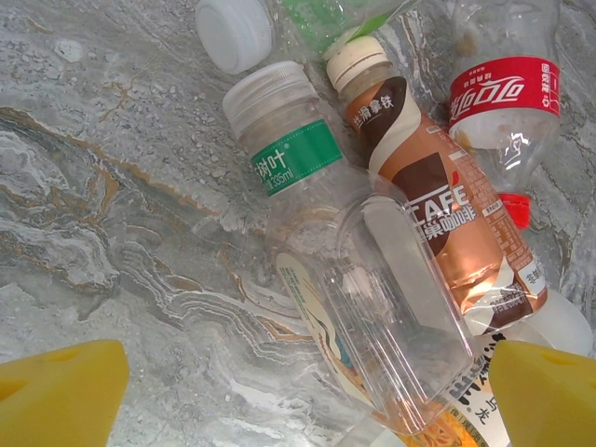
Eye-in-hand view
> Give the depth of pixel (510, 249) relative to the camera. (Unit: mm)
roughly 173 millimeters
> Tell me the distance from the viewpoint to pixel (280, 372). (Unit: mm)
roughly 181 millimeters
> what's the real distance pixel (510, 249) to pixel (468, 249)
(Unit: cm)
roughly 2.1 centimeters
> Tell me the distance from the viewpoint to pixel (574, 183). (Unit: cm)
roughly 30.8 centimeters
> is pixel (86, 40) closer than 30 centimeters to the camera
yes
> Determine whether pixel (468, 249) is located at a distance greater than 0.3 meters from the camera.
no
